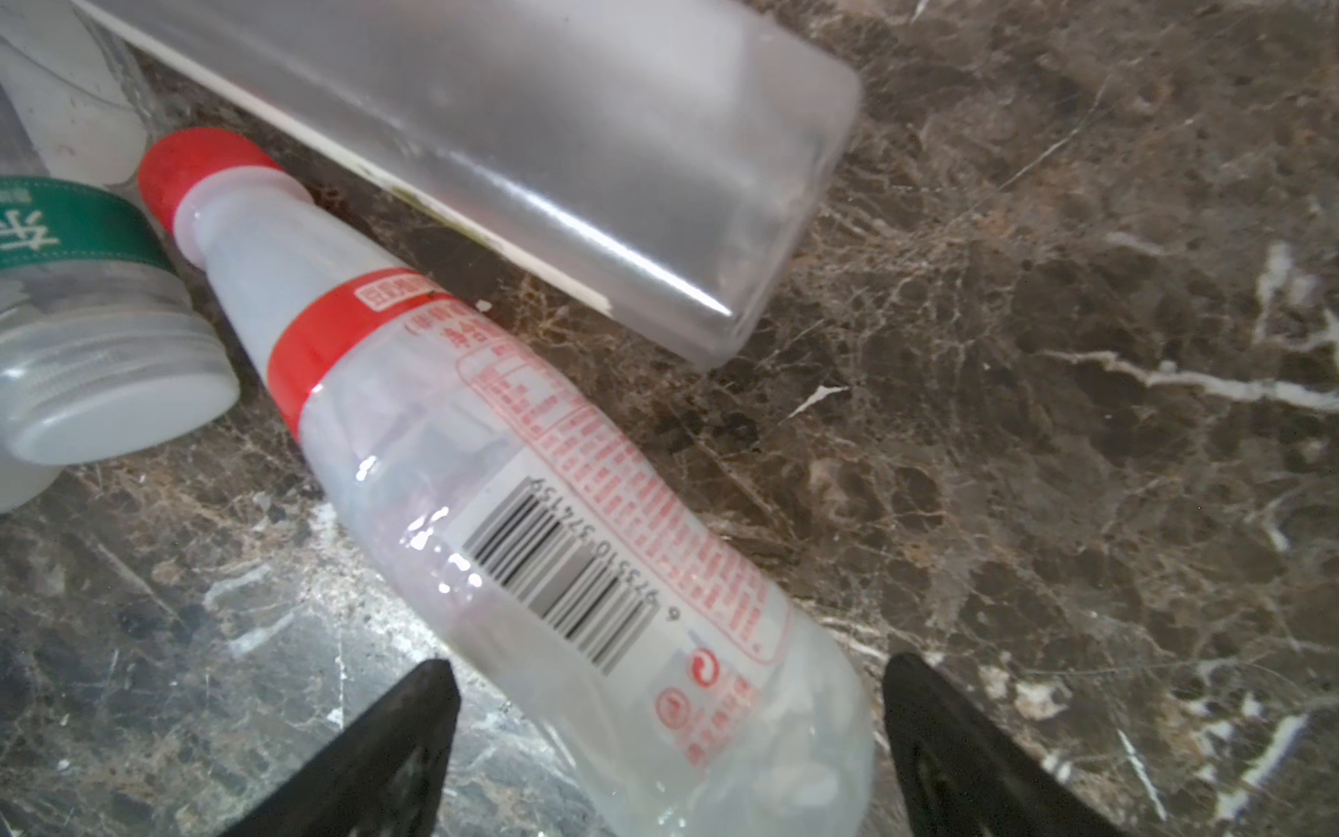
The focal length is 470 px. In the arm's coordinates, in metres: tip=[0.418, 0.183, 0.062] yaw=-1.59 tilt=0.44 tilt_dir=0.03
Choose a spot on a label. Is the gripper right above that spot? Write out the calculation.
Label: at (383, 294)
Where the gripper would land: (664, 682)
Error right in the image ≈ -0.058 m
Error up in the image ≈ 0.074 m
Image right, in the arm's axes = (cos(yaw), sin(yaw)) = (cos(-1.59), sin(-1.59)) = (-0.019, -1.000)
Image up, in the arm's axes = (-sin(yaw), cos(yaw)) = (1.000, -0.019)
Move = error right * image right + error up * image up = -0.058 * (-0.019, -1.000) + 0.074 * (1.000, -0.019) = (0.075, 0.057) m
New position = tip + move = (0.418, 0.183) + (0.075, 0.057) = (0.493, 0.240) m
Length of the move = sqrt(0.075^2 + 0.057^2) = 0.094 m
Lined up (within 0.02 m)? 0.094 >= 0.02, so no
